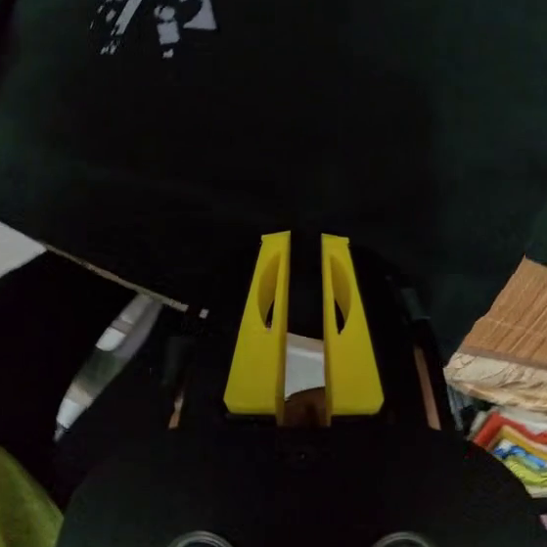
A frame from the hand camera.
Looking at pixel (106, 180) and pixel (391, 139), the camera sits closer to pixel (391, 139).
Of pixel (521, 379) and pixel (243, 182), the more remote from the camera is pixel (521, 379).
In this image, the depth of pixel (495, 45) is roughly 0.098 m.
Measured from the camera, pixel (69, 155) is 0.202 m away.
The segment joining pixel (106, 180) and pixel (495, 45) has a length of 0.320 m.
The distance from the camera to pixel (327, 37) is 0.127 m.
